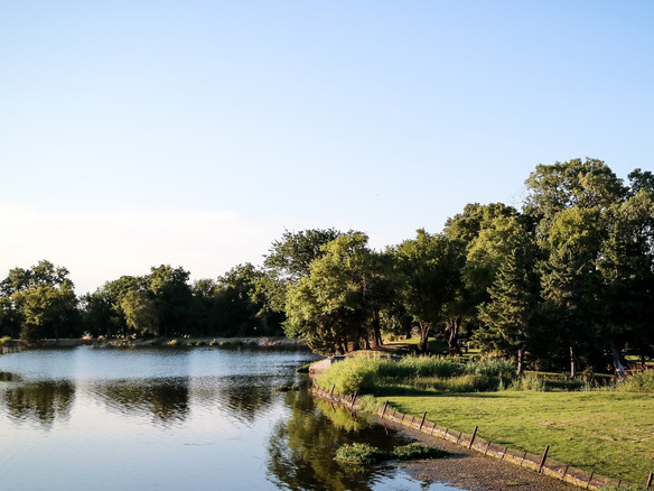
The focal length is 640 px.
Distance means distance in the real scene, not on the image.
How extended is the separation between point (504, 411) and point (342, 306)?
41.4 meters

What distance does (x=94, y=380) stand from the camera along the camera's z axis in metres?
71.4

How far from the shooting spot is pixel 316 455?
3268 centimetres

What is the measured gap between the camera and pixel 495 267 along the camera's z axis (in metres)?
71.4

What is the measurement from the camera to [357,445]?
32248 millimetres

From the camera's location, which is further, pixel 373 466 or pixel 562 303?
pixel 562 303

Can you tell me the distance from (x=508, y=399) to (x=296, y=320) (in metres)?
41.0

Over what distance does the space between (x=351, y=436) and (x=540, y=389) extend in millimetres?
18305

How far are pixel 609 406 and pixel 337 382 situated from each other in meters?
20.5

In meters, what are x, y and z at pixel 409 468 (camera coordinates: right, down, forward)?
(3.75, 10.13, 29.21)

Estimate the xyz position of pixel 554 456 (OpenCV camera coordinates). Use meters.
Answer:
(9.71, 9.00, 27.14)

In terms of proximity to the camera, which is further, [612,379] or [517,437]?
[612,379]

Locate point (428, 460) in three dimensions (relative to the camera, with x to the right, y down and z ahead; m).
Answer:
(4.79, 10.13, 30.26)

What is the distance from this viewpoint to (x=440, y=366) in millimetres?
55417

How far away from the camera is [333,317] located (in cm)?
7901

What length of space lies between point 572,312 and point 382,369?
17.1m

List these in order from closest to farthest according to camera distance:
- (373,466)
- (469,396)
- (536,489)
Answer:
(536,489)
(373,466)
(469,396)

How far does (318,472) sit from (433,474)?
5.29 m

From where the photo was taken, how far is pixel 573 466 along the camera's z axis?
25558 millimetres

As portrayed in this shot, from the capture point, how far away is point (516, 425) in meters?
33.6

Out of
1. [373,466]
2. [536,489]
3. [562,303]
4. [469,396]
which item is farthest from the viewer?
[562,303]

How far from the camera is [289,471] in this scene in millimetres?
30063
